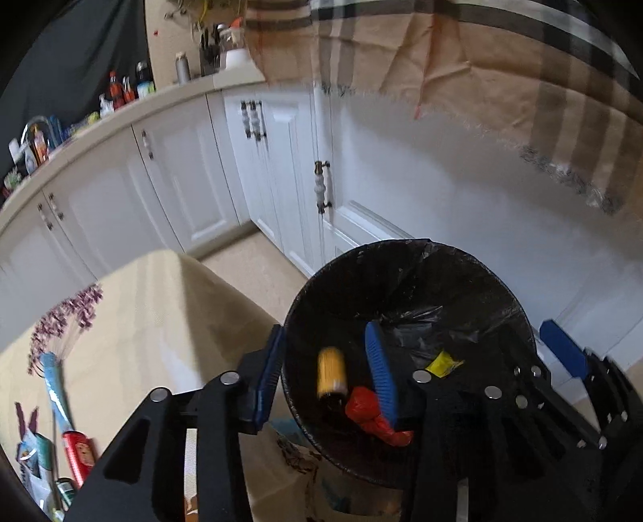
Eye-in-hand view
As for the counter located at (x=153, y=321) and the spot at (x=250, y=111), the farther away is the spot at (x=250, y=111).
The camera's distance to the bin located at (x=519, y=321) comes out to 21.3cm.
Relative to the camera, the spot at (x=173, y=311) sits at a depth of 15.4cm.
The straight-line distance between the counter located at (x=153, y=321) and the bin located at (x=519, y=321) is 35.6cm.
